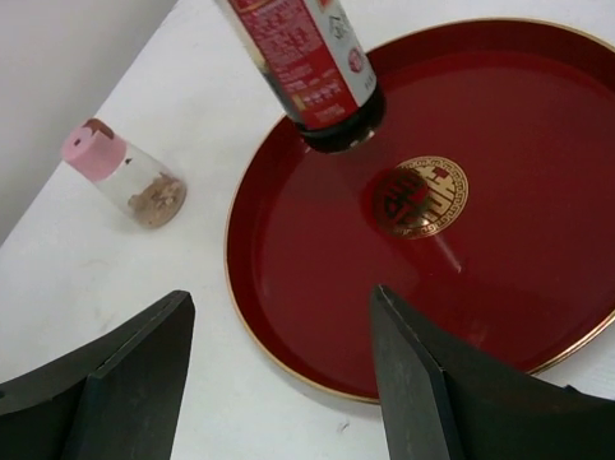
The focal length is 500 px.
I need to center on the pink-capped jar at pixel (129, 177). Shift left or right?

left

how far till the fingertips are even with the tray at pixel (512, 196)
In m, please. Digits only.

0.142

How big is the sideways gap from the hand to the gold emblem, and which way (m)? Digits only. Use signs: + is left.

-0.093

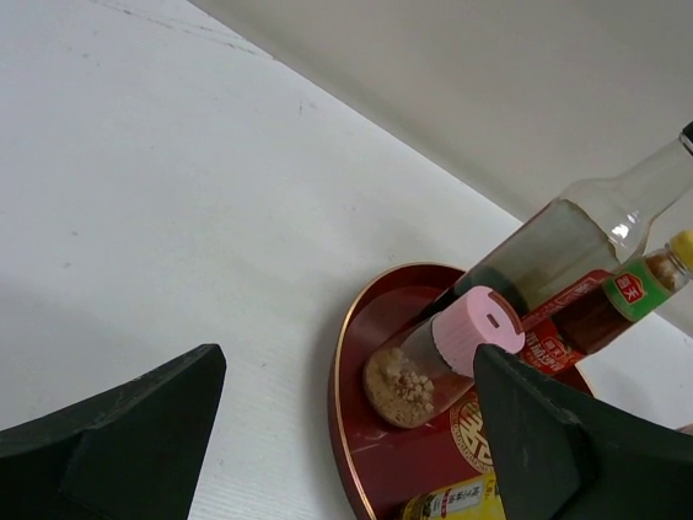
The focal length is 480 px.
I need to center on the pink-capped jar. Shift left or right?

right

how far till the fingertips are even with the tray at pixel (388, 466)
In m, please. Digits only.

0.036

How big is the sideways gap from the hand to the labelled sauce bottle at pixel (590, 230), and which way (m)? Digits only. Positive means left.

-0.146

